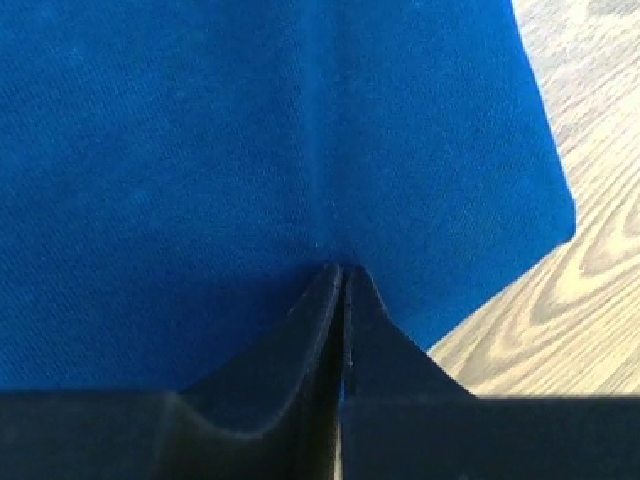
Given the spot at (482, 327) and the navy cloth at (130, 38), the farther one from the lens is the spot at (482, 327).
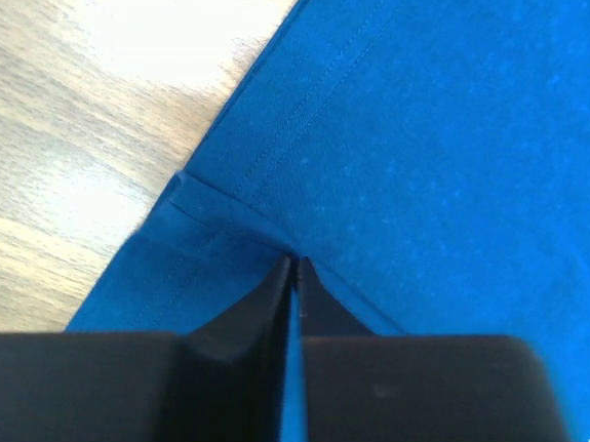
Given the navy cloth at (472, 119) and the spot at (14, 8), the farther one from the lens is the navy cloth at (472, 119).
